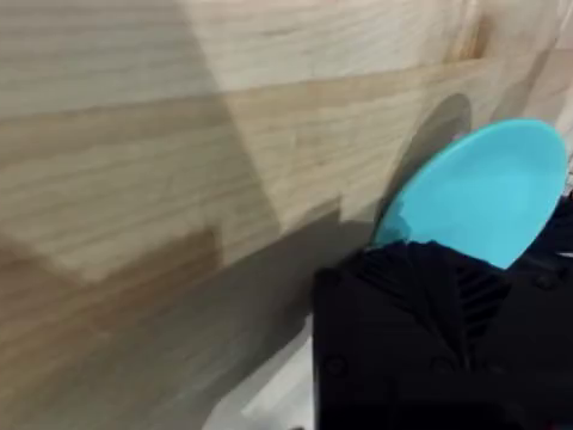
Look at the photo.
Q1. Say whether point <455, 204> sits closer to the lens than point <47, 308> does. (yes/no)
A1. No

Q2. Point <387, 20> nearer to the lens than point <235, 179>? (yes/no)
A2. No

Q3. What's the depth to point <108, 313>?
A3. About 9 cm

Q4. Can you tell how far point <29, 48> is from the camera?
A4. About 6 cm

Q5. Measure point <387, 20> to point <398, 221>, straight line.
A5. About 9 cm

